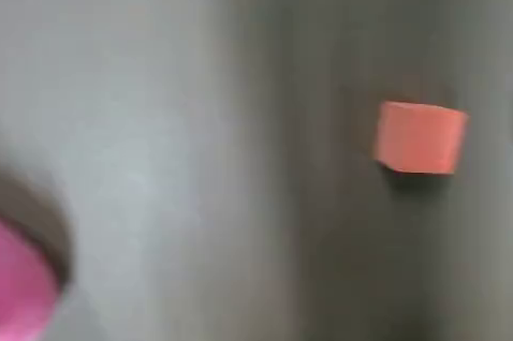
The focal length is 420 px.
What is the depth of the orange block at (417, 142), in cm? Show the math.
Physical size ≈ 7.0 cm
Opposite edges: (413, 173), (424, 104)
Apparent size = √((424 − 413)² + (173 − 104)²) = 70 px
Depth = focal length × physical size / apparent size = 420 × 7.0 / 70 = 42.0 cm
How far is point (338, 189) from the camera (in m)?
0.481
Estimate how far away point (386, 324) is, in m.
0.553
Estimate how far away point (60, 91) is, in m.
0.411
